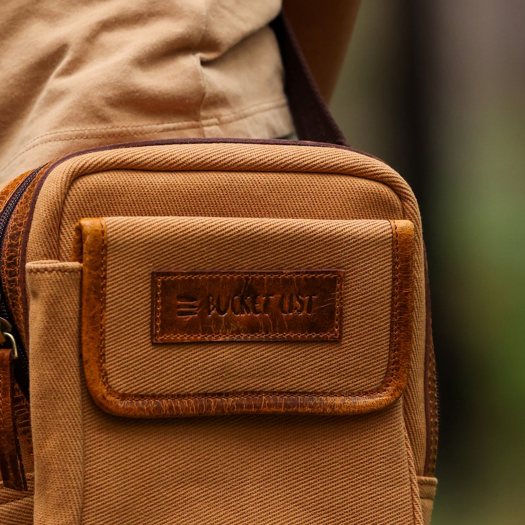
how long the front flap pocket in real life
Use centimeters. 14.9
Can u tell how long the leather logo patch is
Use centimeters. 8.7
Taking depth into account, what's the distance between the leather logo patch seen at (246,307) and the front flap pocket seen at (244,313) (centimeters)? 0.3
